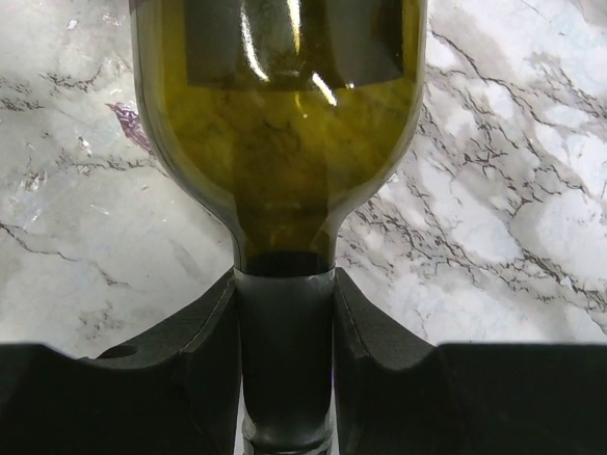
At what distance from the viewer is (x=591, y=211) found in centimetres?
22.6

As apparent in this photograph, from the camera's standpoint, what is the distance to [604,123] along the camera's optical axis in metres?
0.22

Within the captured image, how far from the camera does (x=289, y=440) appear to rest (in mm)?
120

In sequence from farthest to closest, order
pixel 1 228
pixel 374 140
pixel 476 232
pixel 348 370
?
pixel 476 232
pixel 1 228
pixel 374 140
pixel 348 370

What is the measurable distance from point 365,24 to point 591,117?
193 mm

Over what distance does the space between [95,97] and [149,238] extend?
0.06m

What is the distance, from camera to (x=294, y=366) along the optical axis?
116 millimetres

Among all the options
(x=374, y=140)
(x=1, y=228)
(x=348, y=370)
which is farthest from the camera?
(x=1, y=228)

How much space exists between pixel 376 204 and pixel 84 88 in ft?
0.43

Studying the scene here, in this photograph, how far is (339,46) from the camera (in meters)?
0.09

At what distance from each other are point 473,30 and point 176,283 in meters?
0.18

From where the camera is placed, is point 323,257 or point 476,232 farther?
point 476,232

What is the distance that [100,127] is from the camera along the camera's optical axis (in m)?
0.16

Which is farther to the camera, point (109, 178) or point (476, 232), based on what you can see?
point (476, 232)

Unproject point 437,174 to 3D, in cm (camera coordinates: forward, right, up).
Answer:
(19.9, 6.6, 2.6)

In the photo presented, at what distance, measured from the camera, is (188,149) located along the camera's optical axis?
0.10 metres

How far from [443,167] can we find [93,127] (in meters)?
0.16

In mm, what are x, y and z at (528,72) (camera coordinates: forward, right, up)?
(209, 117, 81)

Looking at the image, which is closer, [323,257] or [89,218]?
[323,257]

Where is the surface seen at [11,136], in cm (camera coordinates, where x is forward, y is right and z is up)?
(15.2, -10.9, 3.4)

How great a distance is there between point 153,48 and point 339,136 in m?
0.05

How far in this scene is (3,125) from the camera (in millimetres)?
151

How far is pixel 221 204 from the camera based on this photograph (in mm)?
108
